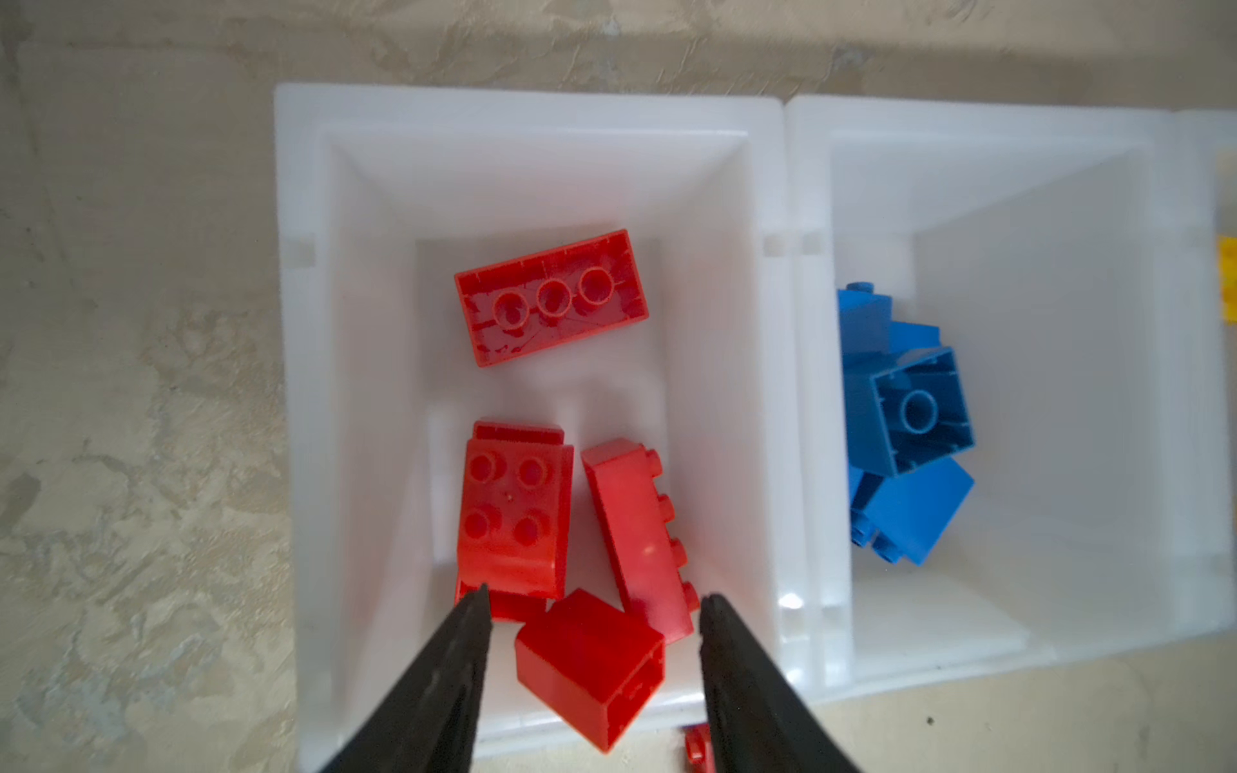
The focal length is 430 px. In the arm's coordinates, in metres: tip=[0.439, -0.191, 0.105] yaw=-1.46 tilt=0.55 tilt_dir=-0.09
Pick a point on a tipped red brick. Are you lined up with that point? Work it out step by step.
Tipped red brick: at (588, 662)
Where the gripper would land: (574, 550)
Offset right in the image ≈ 0.004 m
Offset up in the image ≈ -0.027 m
Image right, in the arm's axes = (cos(yaw), sin(yaw)) = (cos(-1.46), sin(-1.46)) = (0.111, -0.994)
Image up, in the arm's axes = (-sin(yaw), cos(yaw)) = (0.994, 0.111)
Move = offset right × image right + offset up × image up = 0.004 × (0.111, -0.994) + (-0.027) × (0.994, 0.111) = (-0.026, -0.007) m
Goal = tip + move = (0.439, -0.191) + (-0.026, -0.007) = (0.413, -0.198) m
Length of the move = √((-0.026)² + (-0.007)²) = 0.027 m
Lined up (within 0.02 m)? 0.027 ≥ 0.02, so no
